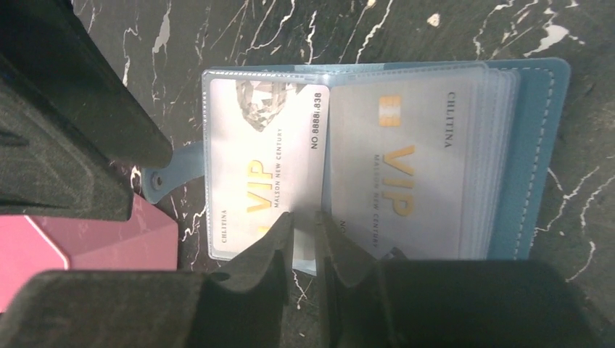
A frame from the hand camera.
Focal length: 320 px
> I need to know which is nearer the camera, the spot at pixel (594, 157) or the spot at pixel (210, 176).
Going with the spot at pixel (594, 157).
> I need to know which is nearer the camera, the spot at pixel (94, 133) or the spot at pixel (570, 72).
Going with the spot at pixel (570, 72).
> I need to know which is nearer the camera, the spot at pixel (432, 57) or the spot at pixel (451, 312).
Going with the spot at pixel (451, 312).
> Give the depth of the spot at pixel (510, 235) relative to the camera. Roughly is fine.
The spot at pixel (510, 235) sits about 4 in away.
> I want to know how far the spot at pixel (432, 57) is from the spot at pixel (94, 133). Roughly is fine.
Close to 6 in.
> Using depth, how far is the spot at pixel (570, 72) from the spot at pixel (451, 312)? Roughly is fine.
About 4 in, straight-line.
